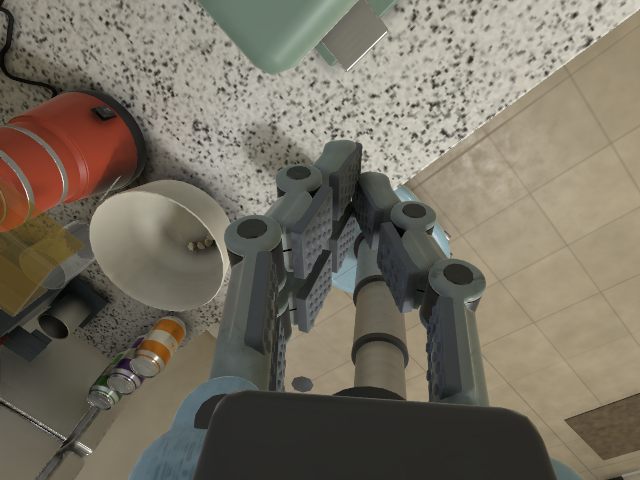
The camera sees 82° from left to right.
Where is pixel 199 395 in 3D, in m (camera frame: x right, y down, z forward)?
(-0.020, 0.026, 0.061)

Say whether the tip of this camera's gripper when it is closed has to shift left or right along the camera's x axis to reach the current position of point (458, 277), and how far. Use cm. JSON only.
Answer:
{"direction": "right", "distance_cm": 2.3}

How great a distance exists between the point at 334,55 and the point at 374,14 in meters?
0.037

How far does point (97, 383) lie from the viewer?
2.554 ft

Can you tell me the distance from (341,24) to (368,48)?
2.5 cm

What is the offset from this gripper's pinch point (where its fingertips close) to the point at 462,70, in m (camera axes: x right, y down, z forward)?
(0.175, -0.210, 0.343)

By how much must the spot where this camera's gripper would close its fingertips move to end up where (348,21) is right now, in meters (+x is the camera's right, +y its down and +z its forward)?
(0.006, -0.137, 0.111)

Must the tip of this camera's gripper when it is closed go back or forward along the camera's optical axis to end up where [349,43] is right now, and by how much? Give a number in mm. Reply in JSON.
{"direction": "forward", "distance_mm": 117}

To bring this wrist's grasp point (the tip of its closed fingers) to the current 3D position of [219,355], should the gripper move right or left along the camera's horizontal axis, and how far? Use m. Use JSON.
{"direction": "left", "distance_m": 0.034}

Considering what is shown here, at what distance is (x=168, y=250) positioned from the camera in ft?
2.239

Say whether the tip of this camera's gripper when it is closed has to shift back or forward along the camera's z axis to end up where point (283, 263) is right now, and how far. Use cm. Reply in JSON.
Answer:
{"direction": "back", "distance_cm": 4.3}

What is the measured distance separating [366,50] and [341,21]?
0.026 meters

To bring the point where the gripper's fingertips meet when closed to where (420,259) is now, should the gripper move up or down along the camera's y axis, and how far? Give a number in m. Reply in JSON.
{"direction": "down", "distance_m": 0.021}

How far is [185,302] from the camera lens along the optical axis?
2.045 ft

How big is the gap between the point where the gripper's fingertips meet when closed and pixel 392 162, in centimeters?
44.0

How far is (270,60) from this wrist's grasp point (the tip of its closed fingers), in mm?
111

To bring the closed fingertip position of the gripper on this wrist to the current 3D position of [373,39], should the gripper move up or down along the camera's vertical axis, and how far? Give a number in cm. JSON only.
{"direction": "up", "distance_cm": 12.6}

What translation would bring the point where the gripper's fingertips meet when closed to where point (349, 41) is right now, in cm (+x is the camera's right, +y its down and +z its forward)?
(0.7, -12.6, 11.7)

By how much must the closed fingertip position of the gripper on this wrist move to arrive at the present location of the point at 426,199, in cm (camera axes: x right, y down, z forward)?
(43.1, -15.4, 139.0)

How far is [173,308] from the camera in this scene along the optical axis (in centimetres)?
61.6
